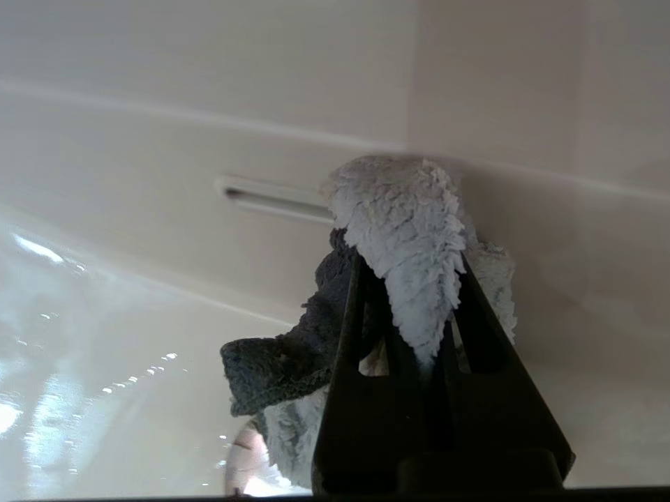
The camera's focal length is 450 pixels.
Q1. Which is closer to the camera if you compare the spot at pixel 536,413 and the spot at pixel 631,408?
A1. spot at pixel 536,413

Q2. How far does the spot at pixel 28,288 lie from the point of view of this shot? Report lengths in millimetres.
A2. 277

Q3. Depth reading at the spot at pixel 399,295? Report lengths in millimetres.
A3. 91

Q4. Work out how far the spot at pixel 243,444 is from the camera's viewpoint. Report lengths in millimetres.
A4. 217

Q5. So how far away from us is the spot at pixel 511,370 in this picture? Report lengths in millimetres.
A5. 78

